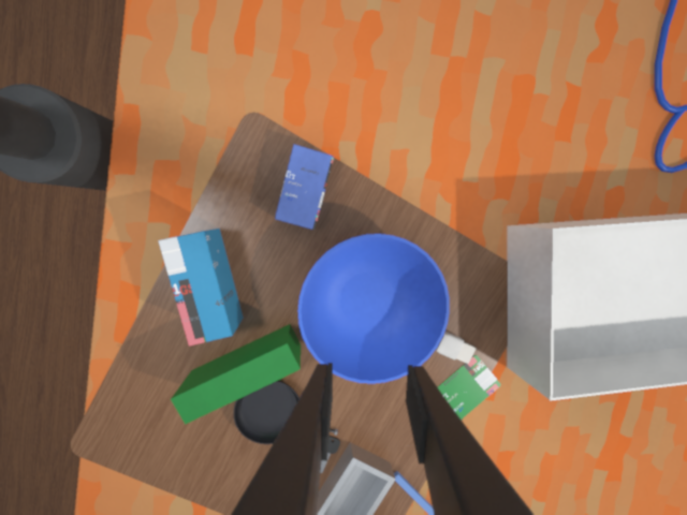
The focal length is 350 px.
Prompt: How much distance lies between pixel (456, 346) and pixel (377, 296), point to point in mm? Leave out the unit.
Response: 108

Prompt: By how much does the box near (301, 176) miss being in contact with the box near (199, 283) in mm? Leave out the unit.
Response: 61

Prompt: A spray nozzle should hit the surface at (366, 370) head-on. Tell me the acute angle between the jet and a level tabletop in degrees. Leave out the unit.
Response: 25

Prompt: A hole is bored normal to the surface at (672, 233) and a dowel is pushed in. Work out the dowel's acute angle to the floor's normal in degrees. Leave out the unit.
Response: 0

